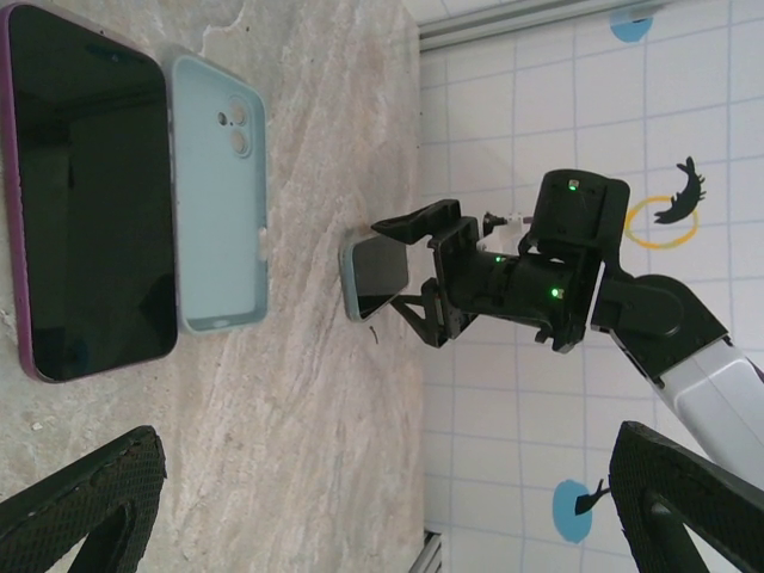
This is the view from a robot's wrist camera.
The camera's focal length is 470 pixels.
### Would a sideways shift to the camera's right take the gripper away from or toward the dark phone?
Away from

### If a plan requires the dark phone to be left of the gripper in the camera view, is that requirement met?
Yes

